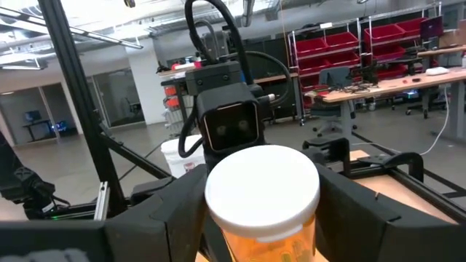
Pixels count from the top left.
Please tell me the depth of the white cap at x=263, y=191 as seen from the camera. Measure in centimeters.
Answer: 8.7 cm from the camera.
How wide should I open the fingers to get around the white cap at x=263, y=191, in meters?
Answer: Close to 0.042 m.
